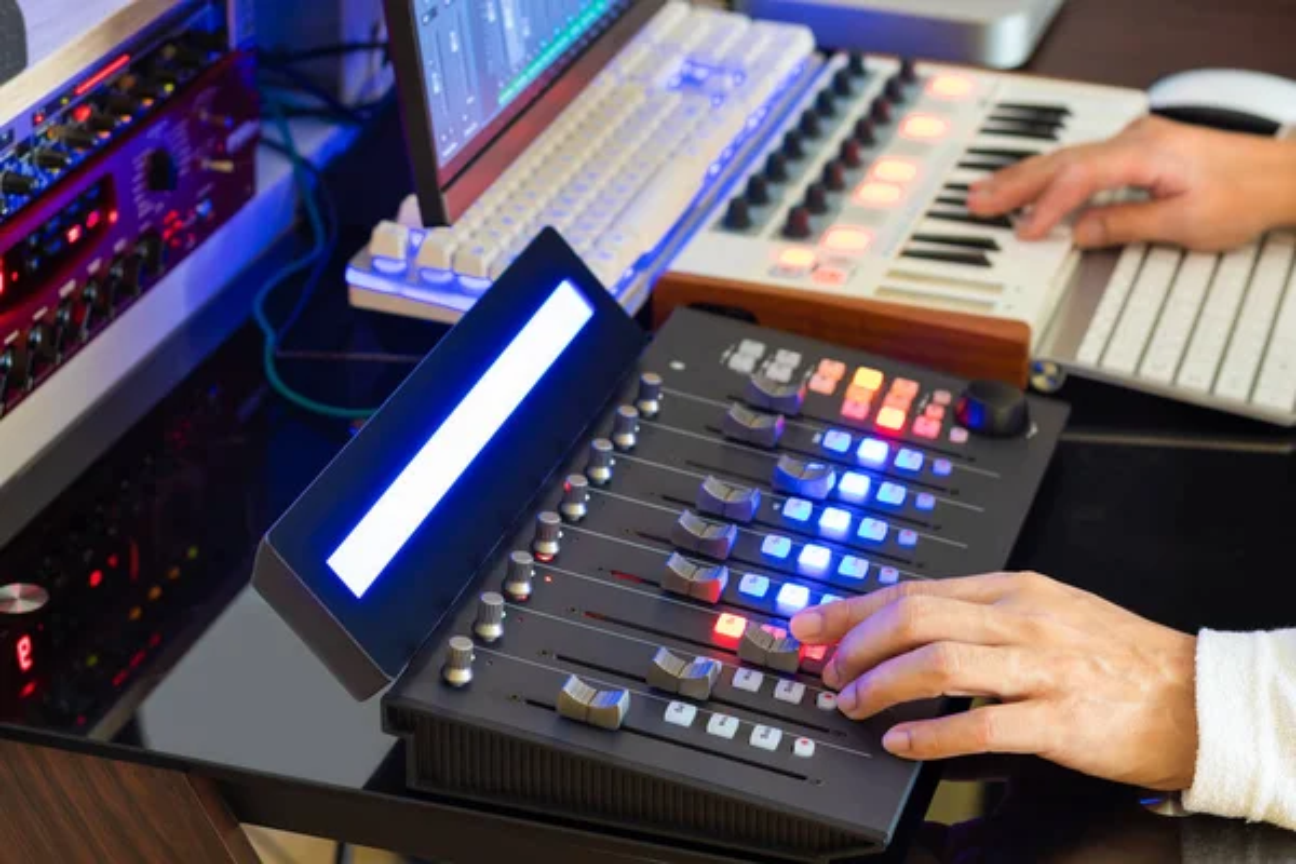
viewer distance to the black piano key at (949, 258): 6 ft
